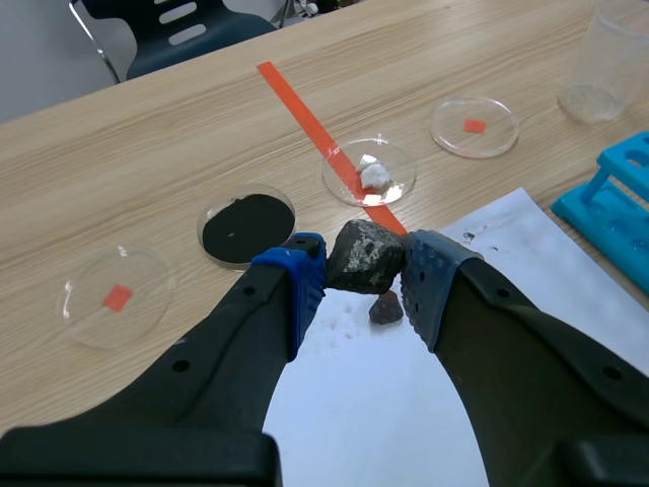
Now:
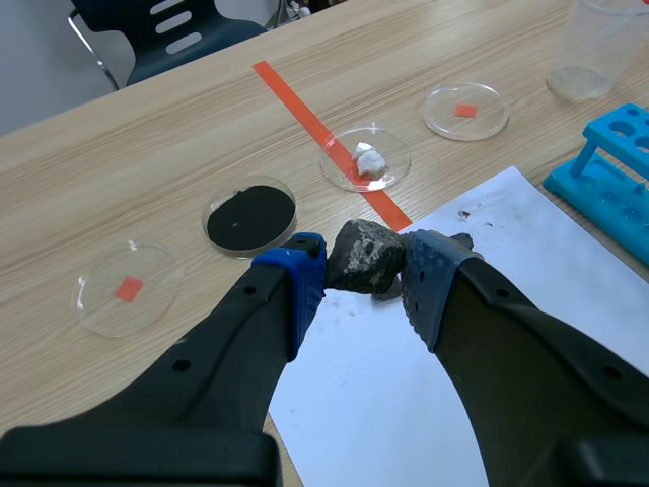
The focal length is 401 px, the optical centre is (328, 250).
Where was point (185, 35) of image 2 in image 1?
[189, 26]
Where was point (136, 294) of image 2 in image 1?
[125, 304]
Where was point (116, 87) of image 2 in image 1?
[115, 78]
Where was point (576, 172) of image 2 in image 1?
[586, 199]
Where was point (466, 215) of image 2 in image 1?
[471, 237]
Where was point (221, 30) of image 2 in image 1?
[226, 24]
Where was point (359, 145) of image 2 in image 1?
[363, 157]
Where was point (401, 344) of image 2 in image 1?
[398, 371]
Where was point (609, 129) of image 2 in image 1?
[625, 157]
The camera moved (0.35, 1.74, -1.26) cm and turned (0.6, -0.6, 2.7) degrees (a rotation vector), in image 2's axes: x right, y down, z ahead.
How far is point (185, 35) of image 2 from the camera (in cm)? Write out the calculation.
Same point in image 1: (189, 26)
Lens distortion: small
Corrected for the turn = (189, 26) rotated by (-0.6, 0.6, -2.7) degrees = (184, 39)
Disparity in y = 39 − 35 = 4 px, too small to triangulate
Estimated depth ≈ 111.6 cm
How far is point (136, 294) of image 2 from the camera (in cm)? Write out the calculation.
Same point in image 1: (125, 304)
Lens distortion: small
Corrected for the turn = (125, 304) rotated by (-0.6, 0.6, -2.7) degrees = (133, 317)
Disparity in y = 317 − 294 = 23 px
Pixels from centre = 317 − 250 = 67 px
Depth = (focal length × move down − pixels from centre × move ahead) ÷ disparity = (401 × 1.74 − 67 × (-1.26)) ÷ 23 = (697.74 − (-84.42)) ÷ 23 = 782.16 ÷ 23 = 34.0 cm
